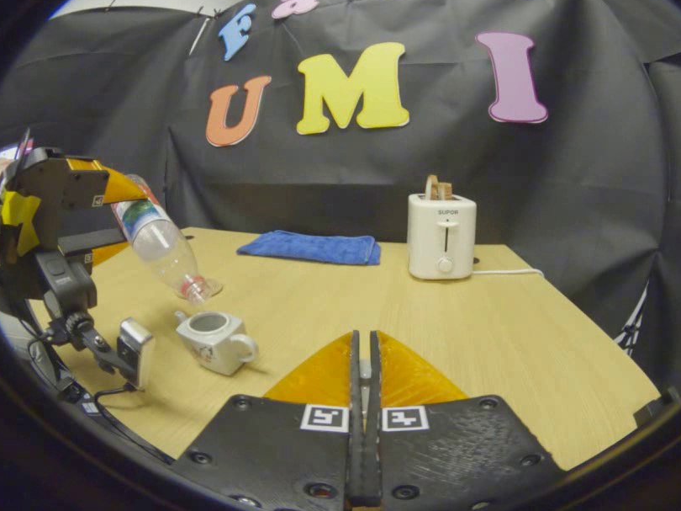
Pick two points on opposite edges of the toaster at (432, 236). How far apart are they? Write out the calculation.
Actual span ~ 12.6 cm
Opposite edges: (407, 236), (474, 237)
Span in the image = sqrt((474 - 407)**2 + (237 - 236)**2) = 67 px
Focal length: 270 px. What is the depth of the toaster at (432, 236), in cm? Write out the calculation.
Depth = focal length * actual span / span in the image = 270 * 12.6 / 67 = 50.8 cm
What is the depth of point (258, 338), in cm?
28.2
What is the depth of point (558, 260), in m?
0.572
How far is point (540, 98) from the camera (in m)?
0.496
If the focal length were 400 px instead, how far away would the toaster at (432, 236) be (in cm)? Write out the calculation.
Depth = focal length * actual span / span in the image = 400 * 12.6 / 67 = 75.2 cm
